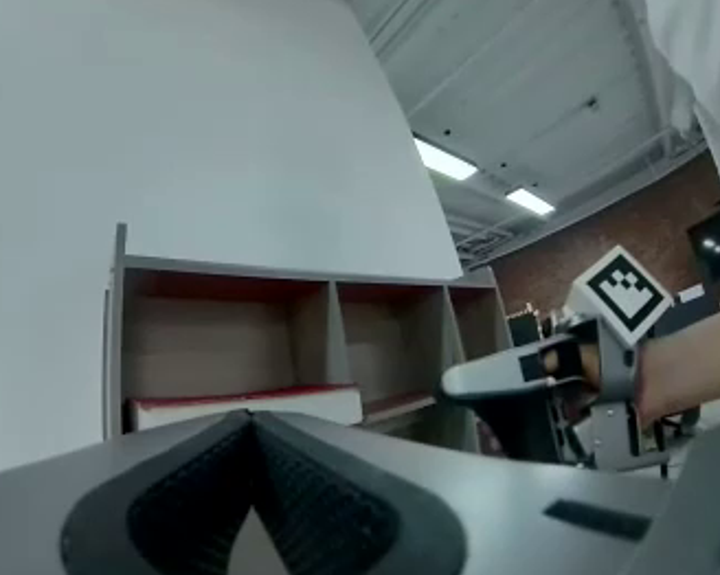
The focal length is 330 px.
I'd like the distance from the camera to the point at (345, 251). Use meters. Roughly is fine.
0.76m.
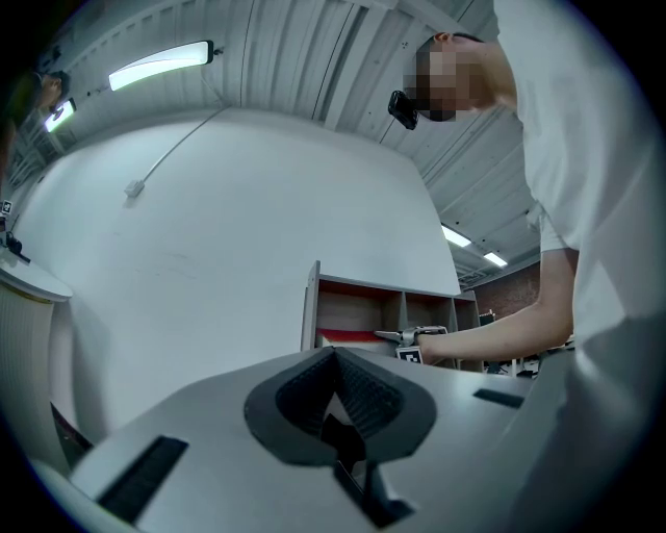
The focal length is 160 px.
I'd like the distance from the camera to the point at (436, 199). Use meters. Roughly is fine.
1.89m.
